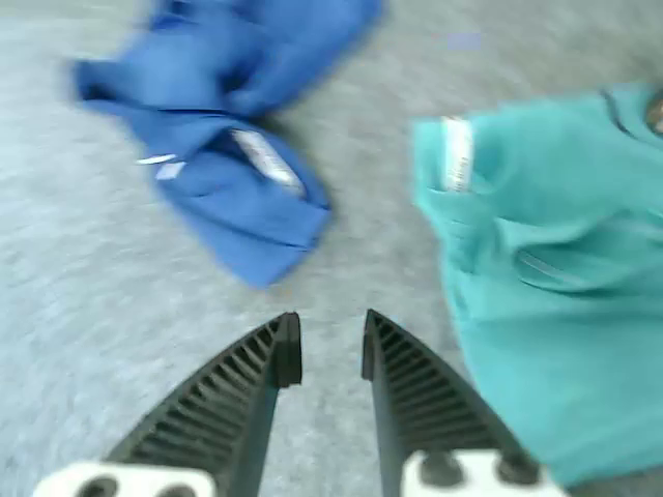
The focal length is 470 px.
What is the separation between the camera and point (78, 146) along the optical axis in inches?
13.36

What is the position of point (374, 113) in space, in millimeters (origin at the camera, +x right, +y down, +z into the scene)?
(28, -87, 296)

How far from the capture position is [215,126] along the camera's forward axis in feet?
0.88

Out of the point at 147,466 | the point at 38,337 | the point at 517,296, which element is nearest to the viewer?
the point at 147,466

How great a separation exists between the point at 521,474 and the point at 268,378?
0.185 feet

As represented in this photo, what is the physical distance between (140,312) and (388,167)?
189 millimetres

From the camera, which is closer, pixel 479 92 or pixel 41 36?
pixel 479 92

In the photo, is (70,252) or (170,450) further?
(70,252)

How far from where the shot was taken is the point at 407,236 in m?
0.28

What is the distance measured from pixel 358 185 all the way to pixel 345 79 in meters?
0.07

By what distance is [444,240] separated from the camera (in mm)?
261

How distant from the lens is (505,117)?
0.26 meters

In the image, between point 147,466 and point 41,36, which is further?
point 41,36

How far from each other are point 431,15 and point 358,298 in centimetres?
18.4

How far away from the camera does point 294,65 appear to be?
29.5 cm

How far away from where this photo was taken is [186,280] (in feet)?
1.01

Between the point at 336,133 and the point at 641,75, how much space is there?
0.18 meters

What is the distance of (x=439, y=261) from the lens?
0.28 meters

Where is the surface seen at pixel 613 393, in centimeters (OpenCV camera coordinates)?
(15.1, 7.7, 25.0)

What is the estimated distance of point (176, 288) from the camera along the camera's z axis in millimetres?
310

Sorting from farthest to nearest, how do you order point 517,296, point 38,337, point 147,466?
point 38,337 → point 517,296 → point 147,466

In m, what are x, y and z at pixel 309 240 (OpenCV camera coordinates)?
(-0.013, -0.006, 0.286)

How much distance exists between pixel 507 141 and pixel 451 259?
73mm
